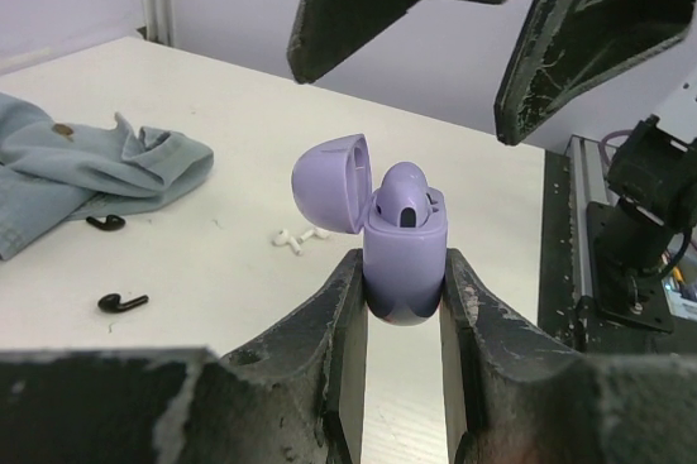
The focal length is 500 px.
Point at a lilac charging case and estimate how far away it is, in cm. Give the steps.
Location: (400, 220)
Edges: (328, 141), (439, 298)
Size in pixels = √((439 − 328)² + (298 − 141)²) = 192 px
Real size ≈ 4.6 cm
Depth = focal length × real size / size in pixels = 500 × 4.6 / 192 = 12.0 cm
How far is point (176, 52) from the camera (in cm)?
78.2
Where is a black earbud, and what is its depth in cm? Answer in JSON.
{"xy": [110, 304], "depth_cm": 35.5}
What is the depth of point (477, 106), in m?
0.798
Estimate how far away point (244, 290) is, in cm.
39.9
